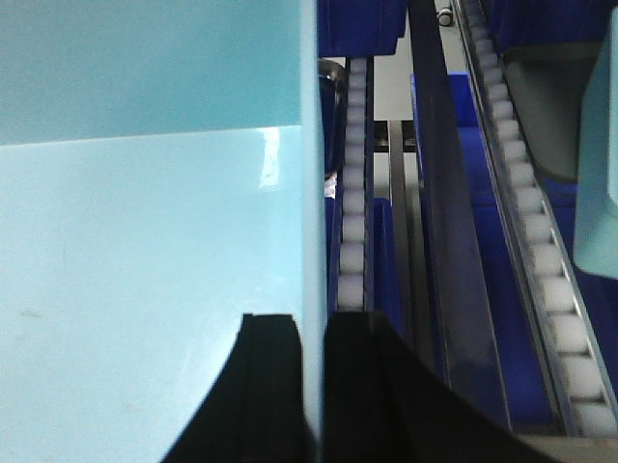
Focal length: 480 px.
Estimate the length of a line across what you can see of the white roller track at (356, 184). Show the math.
True size ≈ 2.6 cm
Edges: (341, 184), (365, 185)
Size in pixels = √((365 − 341)² + (185 − 184)²) = 24 px
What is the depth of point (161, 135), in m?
0.23
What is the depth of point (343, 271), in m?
0.44
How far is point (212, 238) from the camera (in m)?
0.22
